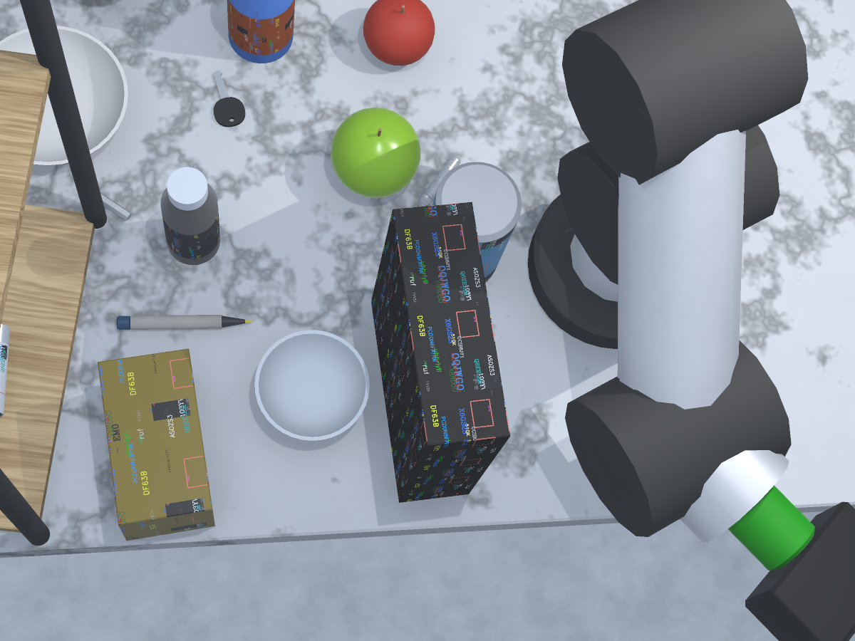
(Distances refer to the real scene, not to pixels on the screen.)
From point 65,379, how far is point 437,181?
0.346 meters

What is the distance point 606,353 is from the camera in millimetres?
1203

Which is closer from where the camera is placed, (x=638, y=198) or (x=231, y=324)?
(x=638, y=198)

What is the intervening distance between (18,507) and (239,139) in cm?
39.4

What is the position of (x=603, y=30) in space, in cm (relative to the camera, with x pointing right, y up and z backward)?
(11.1, 18.2, -91.2)

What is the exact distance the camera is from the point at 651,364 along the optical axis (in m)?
0.989

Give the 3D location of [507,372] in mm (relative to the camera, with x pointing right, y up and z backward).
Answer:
(66, -43, -1189)

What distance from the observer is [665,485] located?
3.224 feet

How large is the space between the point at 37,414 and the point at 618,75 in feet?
1.720

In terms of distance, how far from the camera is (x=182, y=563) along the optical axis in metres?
2.032

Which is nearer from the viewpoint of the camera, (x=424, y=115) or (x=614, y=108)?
(x=614, y=108)

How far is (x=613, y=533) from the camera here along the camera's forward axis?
6.935 feet

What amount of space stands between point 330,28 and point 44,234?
12.11 inches

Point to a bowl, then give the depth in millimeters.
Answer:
[312, 385], 1163 millimeters

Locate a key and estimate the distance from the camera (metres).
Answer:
(227, 105), 1.231 metres

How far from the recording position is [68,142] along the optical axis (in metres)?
1.029

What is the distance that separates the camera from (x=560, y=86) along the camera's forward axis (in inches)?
50.19

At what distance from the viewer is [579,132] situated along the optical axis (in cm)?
126.3

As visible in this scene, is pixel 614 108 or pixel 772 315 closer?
pixel 614 108
